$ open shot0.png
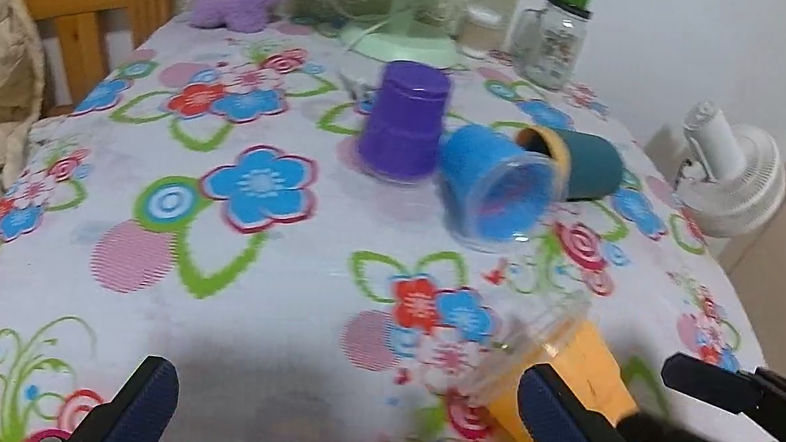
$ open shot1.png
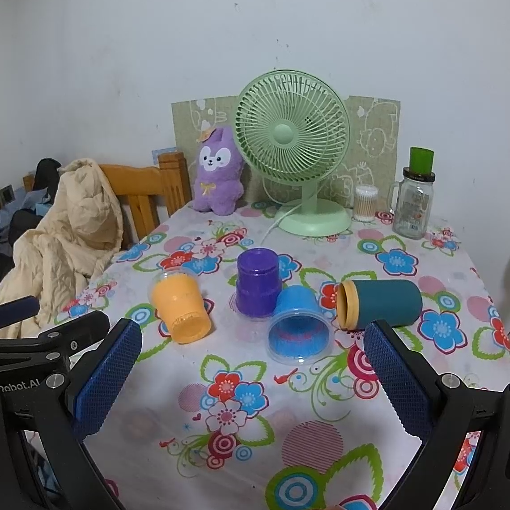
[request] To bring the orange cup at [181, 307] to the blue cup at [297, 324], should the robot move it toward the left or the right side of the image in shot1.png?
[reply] right
